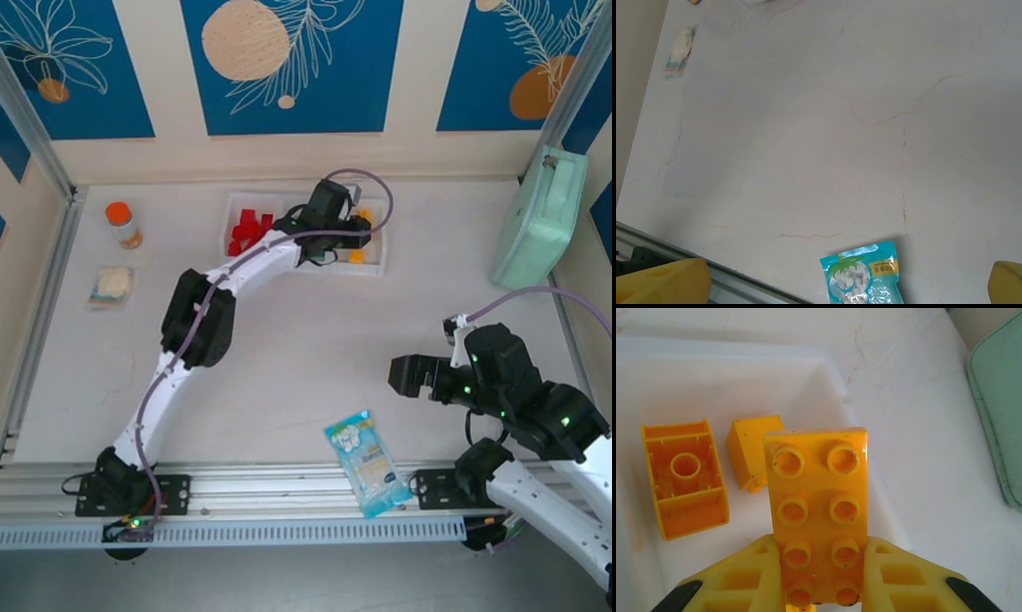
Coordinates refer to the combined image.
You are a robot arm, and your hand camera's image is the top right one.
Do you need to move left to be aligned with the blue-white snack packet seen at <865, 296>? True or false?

false

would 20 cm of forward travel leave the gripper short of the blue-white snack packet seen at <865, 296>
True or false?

false

